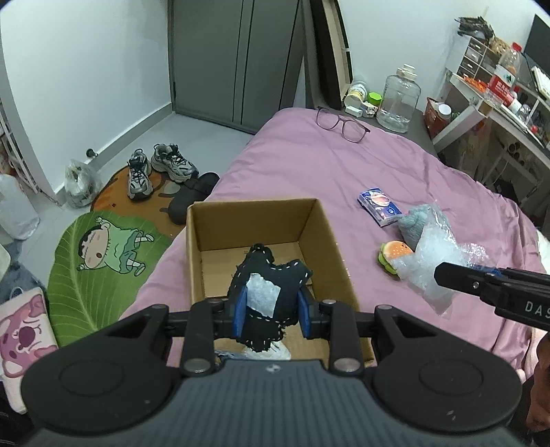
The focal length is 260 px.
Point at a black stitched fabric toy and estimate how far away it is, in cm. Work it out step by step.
Position in the image: (270, 296)
Edge pixels: (246, 345), (279, 265)
Size in the image = sqrt((279 - 246)^2 + (345 - 265)^2) = 87 px
Real size ≈ 5.1 cm
Depth = focal length * real size / size in the image = 260 * 5.1 / 87 = 15.2 cm
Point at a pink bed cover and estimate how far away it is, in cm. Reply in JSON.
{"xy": [309, 165], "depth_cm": 47.8}
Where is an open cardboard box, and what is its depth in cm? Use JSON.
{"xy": [318, 234], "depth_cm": 30.4}
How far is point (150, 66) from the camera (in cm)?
106.4
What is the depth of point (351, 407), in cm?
4.2
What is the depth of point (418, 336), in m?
0.074
